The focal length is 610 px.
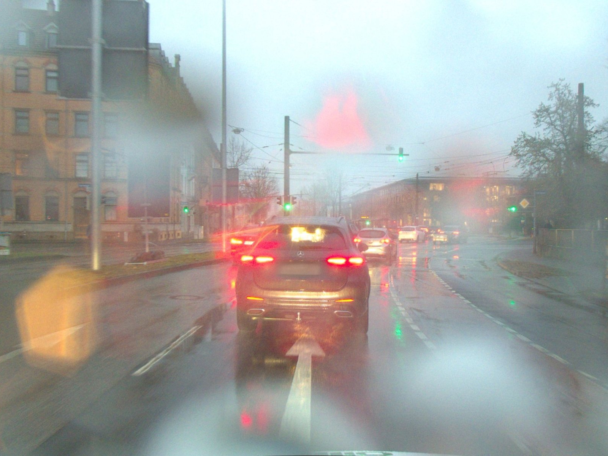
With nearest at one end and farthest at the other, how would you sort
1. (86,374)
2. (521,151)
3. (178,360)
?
(86,374) < (178,360) < (521,151)

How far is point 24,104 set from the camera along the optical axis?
51522mm

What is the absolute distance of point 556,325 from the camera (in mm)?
9864

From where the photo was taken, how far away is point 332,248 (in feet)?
25.4

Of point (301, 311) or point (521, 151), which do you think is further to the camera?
point (521, 151)

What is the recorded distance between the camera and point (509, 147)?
35.6m

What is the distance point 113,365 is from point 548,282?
1456 cm

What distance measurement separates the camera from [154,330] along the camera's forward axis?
29.1 ft

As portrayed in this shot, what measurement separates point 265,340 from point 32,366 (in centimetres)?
262

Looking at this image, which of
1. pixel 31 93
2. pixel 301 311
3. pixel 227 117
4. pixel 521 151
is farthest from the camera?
pixel 31 93

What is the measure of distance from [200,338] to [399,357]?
2445 mm

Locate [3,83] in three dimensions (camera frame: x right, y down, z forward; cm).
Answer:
(-2473, -1140, 5085)

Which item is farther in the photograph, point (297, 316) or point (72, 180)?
point (72, 180)

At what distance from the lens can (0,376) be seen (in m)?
6.21

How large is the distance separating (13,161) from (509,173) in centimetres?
3962

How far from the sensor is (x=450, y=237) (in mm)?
49226

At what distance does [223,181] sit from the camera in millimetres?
28194

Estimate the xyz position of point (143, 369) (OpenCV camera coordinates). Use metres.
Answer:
(-1.75, 1.47, 6.74)

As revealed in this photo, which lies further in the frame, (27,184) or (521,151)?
(27,184)

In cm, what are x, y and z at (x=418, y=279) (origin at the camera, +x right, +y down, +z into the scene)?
(141, 60, 754)

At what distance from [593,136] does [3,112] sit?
49059 mm

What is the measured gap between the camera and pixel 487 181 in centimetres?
3598

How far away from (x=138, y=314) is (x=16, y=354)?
311 centimetres
